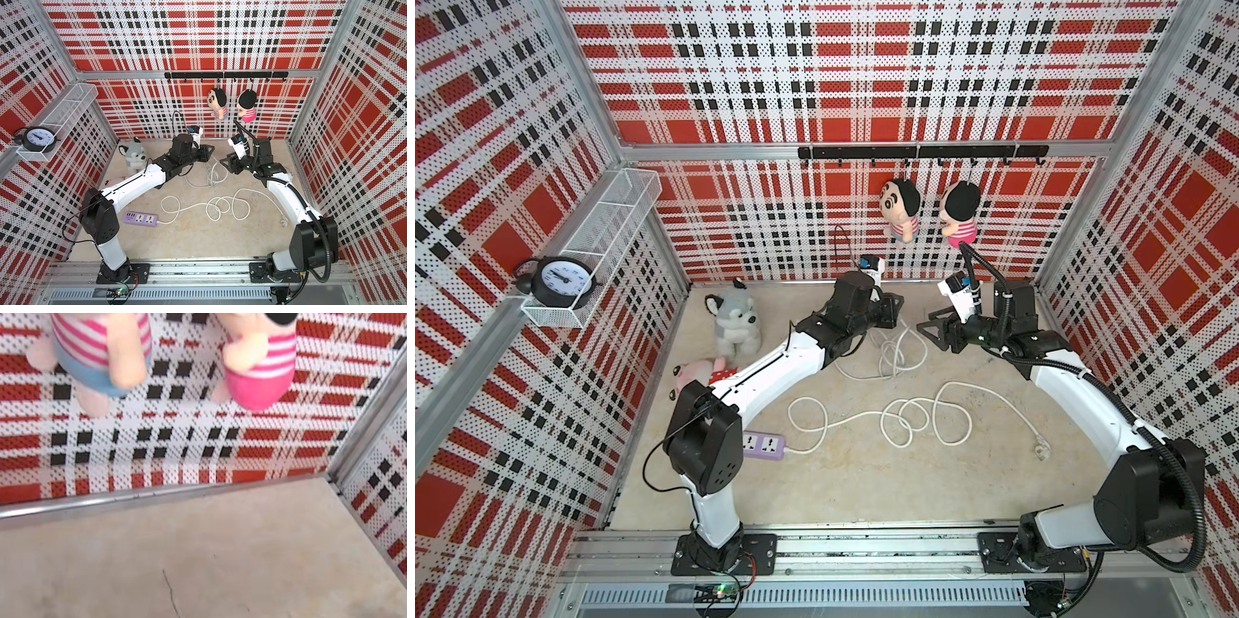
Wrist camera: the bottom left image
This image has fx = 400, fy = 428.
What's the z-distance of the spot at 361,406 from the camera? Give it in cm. 69.8
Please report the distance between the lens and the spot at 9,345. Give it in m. 0.407
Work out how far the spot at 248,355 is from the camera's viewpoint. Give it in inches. 14.7
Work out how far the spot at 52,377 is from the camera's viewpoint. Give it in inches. 17.7
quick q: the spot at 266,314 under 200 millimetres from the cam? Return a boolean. False
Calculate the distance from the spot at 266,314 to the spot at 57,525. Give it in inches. 13.2
